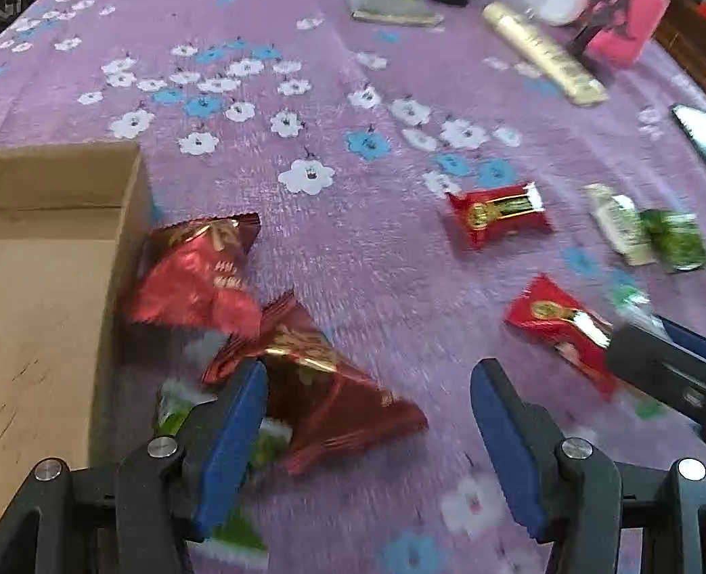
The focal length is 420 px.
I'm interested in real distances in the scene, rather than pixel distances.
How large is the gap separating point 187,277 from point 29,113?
8.45 inches

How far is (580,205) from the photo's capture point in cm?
22.1

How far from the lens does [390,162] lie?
0.702 ft

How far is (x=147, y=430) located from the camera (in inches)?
5.27

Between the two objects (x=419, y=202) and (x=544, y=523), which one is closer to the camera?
(x=544, y=523)

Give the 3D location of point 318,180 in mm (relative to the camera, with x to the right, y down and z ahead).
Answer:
(-17, -53, 201)

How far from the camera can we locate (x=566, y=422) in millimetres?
154

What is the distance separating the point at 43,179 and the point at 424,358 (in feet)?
0.63

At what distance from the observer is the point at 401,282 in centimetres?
17.9

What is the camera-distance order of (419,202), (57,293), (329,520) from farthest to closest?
(419,202) > (57,293) > (329,520)

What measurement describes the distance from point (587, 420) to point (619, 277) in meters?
0.09

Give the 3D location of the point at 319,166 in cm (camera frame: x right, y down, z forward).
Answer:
(-1.8, -6.1, 20.6)

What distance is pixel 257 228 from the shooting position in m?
0.18

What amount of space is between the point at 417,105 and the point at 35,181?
0.22m

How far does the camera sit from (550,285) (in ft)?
0.60

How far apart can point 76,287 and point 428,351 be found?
15.3 centimetres

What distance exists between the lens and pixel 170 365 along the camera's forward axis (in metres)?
0.15

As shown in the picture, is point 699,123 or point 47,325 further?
point 699,123

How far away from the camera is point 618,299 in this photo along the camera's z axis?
7.52 inches

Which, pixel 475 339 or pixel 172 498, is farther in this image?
pixel 475 339

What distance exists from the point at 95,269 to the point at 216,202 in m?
0.07

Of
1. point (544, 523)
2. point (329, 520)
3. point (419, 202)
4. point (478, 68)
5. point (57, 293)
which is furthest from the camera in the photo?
point (478, 68)

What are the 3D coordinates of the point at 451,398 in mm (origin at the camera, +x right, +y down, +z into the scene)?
(38, 44, 156)
